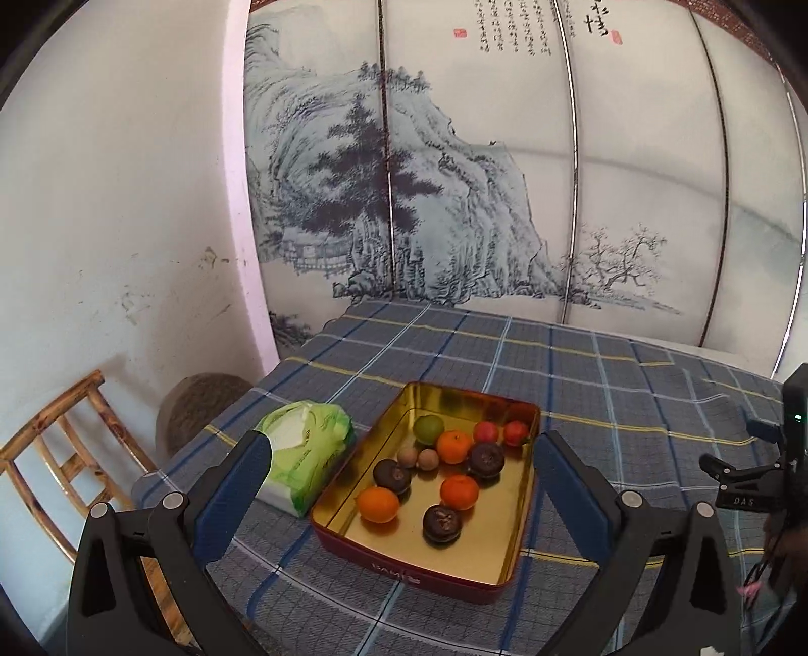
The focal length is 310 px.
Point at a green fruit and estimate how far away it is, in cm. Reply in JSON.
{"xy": [428, 428], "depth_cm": 35.5}
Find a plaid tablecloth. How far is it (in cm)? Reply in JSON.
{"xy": [581, 364], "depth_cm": 51.4}
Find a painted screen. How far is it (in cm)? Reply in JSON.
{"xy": [480, 177], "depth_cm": 68.4}
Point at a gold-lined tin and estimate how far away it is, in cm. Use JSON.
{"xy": [498, 553], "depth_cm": 23.0}
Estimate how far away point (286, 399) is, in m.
0.45
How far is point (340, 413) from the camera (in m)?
0.35
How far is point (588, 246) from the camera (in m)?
0.68
